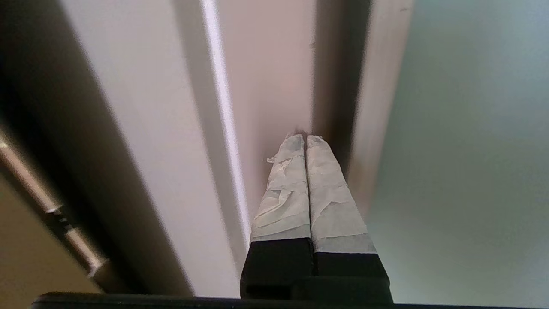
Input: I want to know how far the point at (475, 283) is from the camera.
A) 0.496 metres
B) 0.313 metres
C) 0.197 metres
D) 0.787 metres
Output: C
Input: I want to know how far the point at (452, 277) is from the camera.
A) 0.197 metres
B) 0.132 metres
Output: A
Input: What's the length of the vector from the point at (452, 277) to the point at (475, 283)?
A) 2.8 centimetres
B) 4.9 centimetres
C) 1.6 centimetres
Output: C
